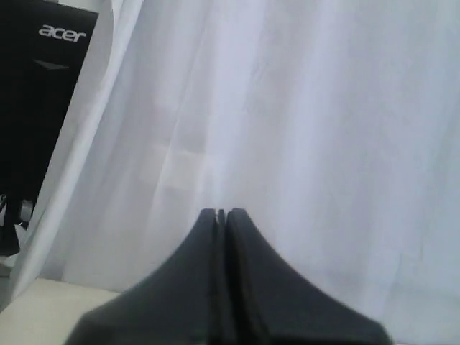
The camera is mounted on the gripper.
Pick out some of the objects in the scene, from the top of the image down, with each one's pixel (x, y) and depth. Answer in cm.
black acer monitor: [45, 44]; 82.9 cm
white curtain: [335, 124]; 69.7 cm

